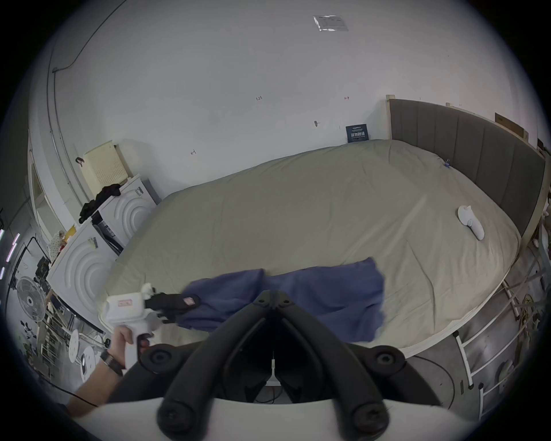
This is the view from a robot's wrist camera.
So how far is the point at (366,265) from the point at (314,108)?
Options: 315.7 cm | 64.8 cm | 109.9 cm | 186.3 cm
109.9 cm
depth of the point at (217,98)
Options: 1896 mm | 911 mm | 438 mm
911 mm
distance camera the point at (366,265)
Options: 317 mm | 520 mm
317 mm
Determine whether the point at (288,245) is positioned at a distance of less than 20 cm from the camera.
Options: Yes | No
No
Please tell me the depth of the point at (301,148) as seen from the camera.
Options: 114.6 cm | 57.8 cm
114.6 cm
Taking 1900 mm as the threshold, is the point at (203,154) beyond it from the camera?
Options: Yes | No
No
